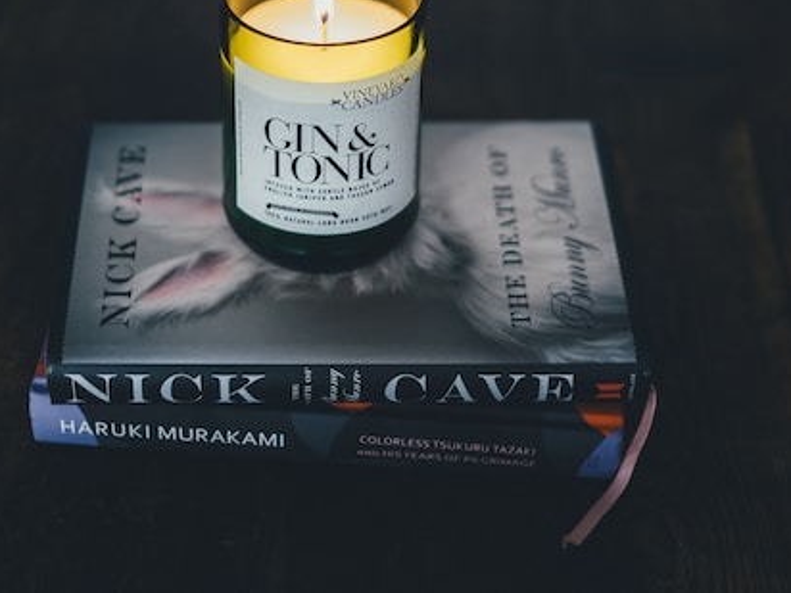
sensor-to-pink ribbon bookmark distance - 74.8 cm
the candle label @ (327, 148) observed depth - 74.0 cm
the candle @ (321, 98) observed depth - 72.8 cm
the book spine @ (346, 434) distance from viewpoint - 74.5 cm
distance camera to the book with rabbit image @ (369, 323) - 75.3 cm
